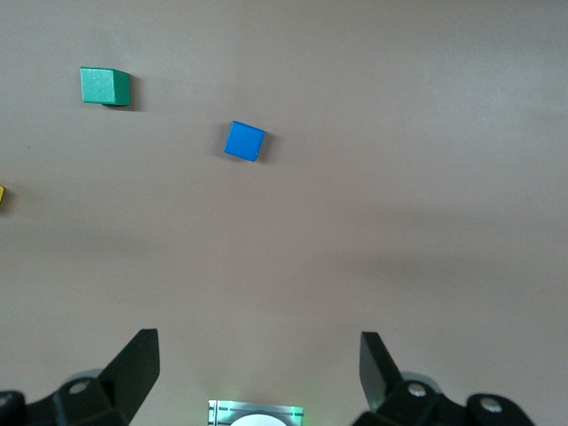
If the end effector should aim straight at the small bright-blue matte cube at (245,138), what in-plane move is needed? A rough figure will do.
left: 5 cm, up: 13 cm
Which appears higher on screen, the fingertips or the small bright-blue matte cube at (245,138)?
the small bright-blue matte cube at (245,138)
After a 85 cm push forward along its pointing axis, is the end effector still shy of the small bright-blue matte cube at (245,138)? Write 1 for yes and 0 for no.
0
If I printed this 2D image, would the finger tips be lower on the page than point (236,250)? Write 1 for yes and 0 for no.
1
